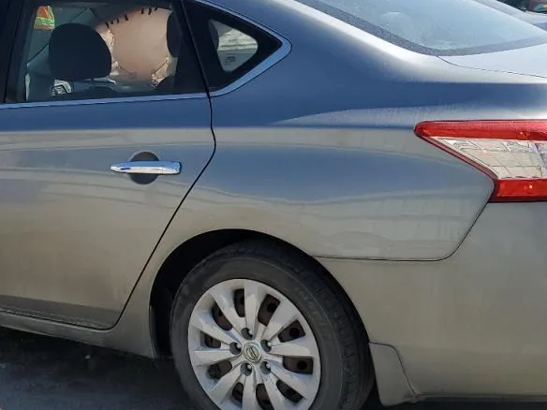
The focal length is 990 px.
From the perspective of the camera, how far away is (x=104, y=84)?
3760 millimetres

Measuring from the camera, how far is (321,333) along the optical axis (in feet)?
10.8

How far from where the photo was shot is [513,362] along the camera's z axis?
10.2 feet

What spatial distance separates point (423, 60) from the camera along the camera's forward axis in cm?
327

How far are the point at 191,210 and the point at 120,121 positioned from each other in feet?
1.54

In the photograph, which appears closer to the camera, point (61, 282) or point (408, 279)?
point (408, 279)

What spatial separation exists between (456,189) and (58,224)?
5.09ft

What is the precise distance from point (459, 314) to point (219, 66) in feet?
3.94

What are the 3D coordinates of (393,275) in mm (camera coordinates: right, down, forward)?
(374, 222, 3139)

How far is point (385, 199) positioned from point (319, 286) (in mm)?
392

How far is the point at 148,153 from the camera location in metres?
3.52

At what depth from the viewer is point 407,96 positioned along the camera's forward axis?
3.14 m

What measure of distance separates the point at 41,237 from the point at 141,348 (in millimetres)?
583

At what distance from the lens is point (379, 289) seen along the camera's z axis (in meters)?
3.17

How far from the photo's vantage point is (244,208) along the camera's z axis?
331 cm

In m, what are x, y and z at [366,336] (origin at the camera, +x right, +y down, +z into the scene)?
(0.31, 0.44, 3.32)

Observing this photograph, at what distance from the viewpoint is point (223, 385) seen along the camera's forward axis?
11.7ft

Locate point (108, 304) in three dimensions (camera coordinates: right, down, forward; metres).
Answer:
(-0.63, 0.38, 3.74)

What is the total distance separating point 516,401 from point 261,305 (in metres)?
0.88

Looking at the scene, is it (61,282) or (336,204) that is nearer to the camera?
(336,204)
